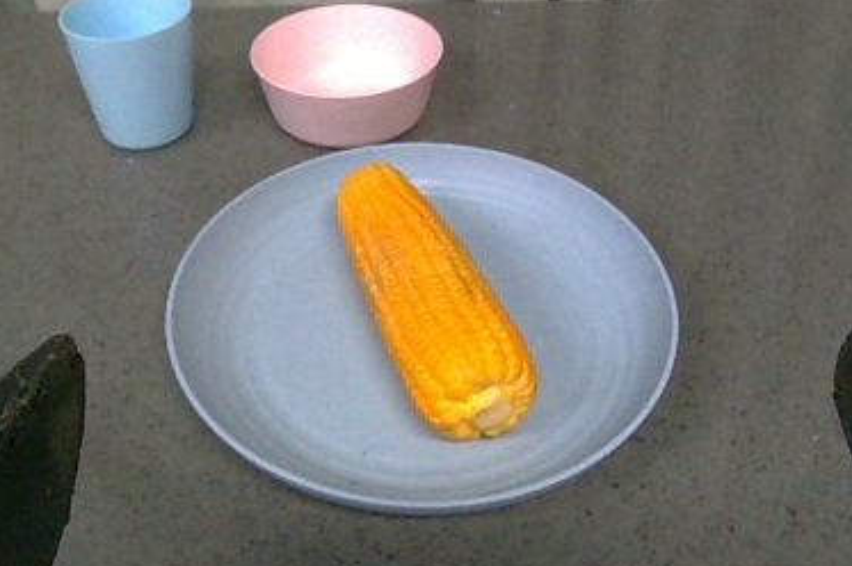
**Which vertical edge of the picture, left or right, is nearest to the pale blue cup?**
left

**To push the pale blue cup aside, should the gripper travel along the left or right part of the frame?**
left

**When the grey plate at x=268, y=350 is dragged toward the photo's centre, which side of it trails, left or right?**
left

